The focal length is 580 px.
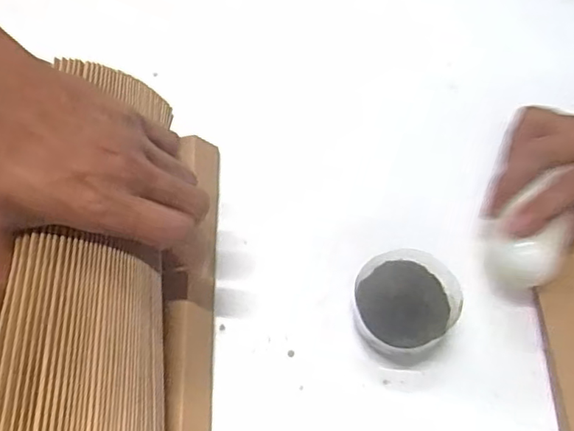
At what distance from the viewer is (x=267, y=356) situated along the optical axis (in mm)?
368

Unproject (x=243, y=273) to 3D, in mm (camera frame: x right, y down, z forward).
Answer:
(-30, 39, 396)

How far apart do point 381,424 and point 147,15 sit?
45.3 centimetres

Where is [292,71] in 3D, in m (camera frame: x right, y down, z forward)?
(0.005, -0.142, 0.575)

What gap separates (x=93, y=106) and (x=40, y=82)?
2.7 centimetres

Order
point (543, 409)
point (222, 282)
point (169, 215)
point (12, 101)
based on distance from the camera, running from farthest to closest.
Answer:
1. point (222, 282)
2. point (543, 409)
3. point (169, 215)
4. point (12, 101)

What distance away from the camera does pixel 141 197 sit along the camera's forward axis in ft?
0.99

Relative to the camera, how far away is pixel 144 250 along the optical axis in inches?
12.32

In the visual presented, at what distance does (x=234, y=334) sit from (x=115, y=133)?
0.15 m

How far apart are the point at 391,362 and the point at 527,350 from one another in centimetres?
8.6

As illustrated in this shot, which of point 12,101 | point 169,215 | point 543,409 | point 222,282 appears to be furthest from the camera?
point 222,282

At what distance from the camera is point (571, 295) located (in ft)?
1.27

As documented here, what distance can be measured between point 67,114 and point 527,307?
299mm

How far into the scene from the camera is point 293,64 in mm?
575

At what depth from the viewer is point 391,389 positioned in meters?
0.36

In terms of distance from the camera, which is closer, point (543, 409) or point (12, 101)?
point (12, 101)

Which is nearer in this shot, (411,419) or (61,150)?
(61,150)

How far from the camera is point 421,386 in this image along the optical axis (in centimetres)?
35.9

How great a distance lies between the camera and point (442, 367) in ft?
1.19

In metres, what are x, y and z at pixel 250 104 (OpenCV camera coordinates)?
(-0.037, -0.112, 0.589)

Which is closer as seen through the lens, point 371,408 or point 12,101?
point 12,101

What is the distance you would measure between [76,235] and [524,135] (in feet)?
0.91

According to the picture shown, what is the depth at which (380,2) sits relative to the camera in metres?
0.54
